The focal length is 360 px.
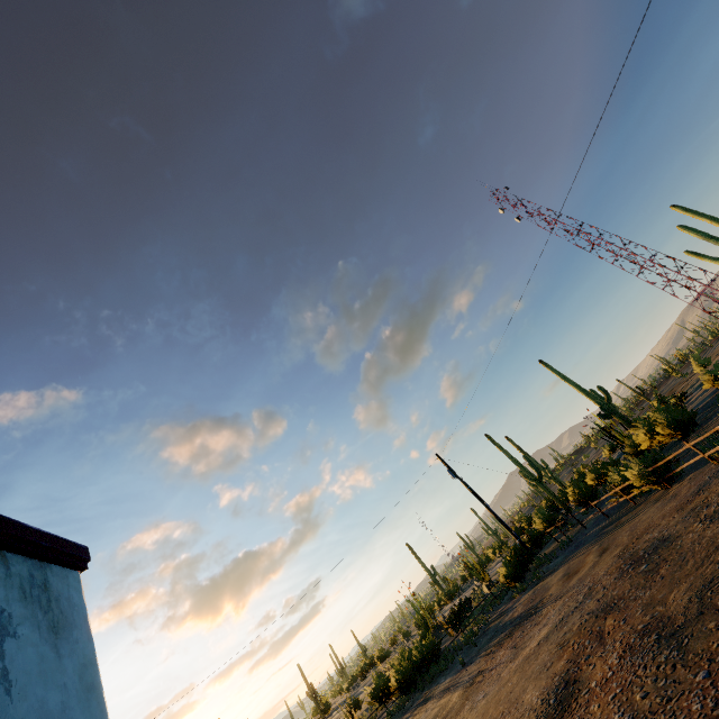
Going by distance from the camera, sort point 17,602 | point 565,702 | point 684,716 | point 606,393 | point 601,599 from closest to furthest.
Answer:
point 17,602 < point 684,716 < point 565,702 < point 601,599 < point 606,393

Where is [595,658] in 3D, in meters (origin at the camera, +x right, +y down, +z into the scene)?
(4.17, 5.28, 6.34)

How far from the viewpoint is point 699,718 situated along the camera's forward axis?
3.70 m

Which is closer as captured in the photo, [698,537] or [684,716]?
[684,716]

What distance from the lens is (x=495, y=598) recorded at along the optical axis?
21.0 m

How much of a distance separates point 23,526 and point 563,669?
931 cm

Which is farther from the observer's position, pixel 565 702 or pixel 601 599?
pixel 601 599

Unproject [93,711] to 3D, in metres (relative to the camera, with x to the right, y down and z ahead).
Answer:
(-2.21, 2.93, 2.99)

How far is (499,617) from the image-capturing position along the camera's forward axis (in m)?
17.8

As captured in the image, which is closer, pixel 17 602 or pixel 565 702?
pixel 17 602

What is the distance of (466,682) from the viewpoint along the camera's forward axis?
499 inches

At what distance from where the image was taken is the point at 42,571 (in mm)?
3340

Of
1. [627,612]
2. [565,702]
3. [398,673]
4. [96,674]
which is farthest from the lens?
[398,673]

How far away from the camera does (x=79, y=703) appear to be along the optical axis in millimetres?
2902

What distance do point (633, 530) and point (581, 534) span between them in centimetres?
813

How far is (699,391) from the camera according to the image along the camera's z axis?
3309 cm

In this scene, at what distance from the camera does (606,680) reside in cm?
555

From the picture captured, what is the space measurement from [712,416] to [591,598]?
14607 mm

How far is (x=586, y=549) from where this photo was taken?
15.4 metres

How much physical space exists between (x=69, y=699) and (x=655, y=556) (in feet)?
36.4

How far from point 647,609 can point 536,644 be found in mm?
4476

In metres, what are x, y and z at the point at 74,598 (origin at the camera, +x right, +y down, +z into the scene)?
(-2.80, 2.35, 3.54)

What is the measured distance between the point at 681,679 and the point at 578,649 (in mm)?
3663
